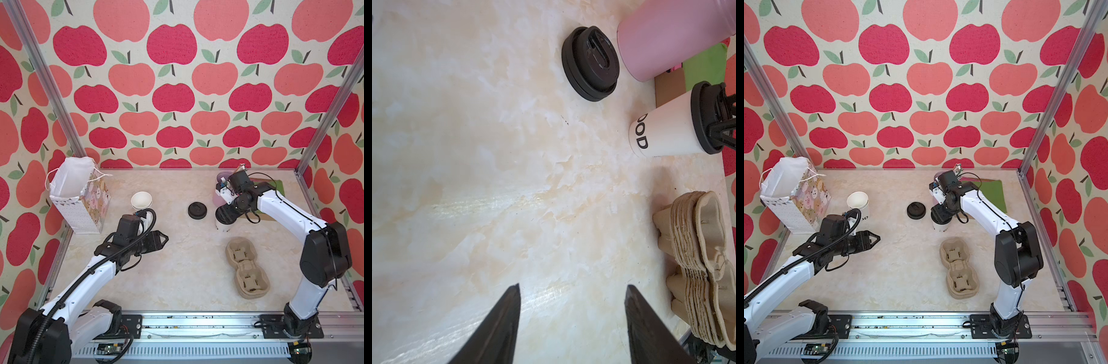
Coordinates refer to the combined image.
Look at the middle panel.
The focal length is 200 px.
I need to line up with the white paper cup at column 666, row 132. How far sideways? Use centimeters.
right 13.2

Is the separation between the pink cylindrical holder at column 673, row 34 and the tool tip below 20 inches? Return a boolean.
true

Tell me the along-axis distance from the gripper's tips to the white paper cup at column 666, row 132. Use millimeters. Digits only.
218

